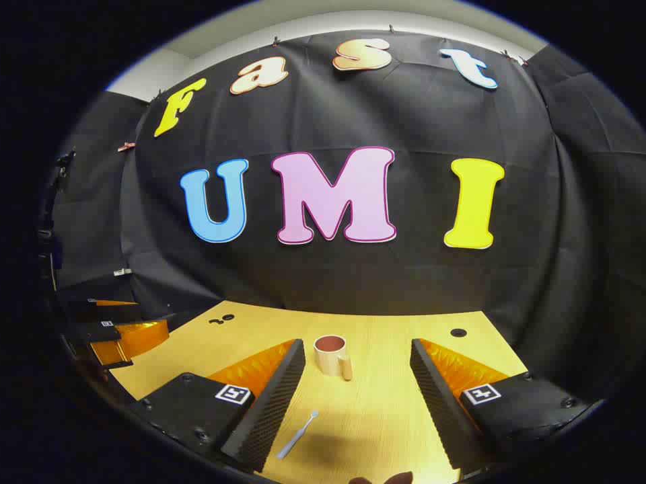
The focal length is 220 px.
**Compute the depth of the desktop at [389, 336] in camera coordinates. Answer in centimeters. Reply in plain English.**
The distance from the camera to the desktop at [389, 336] is 56 cm.

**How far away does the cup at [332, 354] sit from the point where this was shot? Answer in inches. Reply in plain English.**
In camera coordinates, the cup at [332, 354] has a depth of 16 in.

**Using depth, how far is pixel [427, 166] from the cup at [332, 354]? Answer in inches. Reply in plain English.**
From pixel [427, 166] to the cup at [332, 354] it is 24 in.

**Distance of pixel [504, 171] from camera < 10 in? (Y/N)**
N

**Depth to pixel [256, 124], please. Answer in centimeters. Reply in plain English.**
From the viewpoint of this photo, pixel [256, 124] is 60 cm away.

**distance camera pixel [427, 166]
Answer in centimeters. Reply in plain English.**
Pixel [427, 166] sits 53 cm from the camera.

